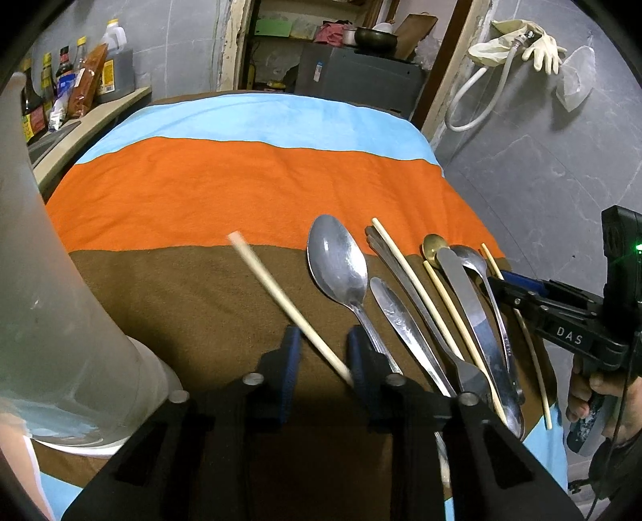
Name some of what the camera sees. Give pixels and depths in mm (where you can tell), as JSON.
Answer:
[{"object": "large spoon", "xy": [336, 261], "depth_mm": 140}, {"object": "table knife", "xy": [469, 305], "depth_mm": 155}, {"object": "small gold spoon", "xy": [435, 245], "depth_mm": 179}, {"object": "tall white plastic holder", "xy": [60, 301]}]

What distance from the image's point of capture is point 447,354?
128mm

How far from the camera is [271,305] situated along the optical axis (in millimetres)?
128

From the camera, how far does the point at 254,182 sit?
19.0 centimetres

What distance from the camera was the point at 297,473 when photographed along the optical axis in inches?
3.09

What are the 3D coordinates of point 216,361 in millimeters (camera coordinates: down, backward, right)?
(43, -104, -50)

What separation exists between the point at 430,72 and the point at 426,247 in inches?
36.40

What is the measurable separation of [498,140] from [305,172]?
0.78m

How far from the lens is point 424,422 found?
5.7cm

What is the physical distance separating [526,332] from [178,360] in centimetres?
25.2

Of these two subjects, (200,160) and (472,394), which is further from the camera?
(200,160)

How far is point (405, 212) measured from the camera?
21.1 centimetres

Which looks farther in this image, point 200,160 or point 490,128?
point 490,128

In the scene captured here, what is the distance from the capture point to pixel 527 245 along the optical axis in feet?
1.79

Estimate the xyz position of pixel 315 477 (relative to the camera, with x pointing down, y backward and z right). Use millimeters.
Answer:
(90, -79, -3)

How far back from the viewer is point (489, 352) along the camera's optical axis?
136 millimetres

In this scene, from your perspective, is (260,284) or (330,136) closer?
(260,284)

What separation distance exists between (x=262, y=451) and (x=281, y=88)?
186.3 centimetres
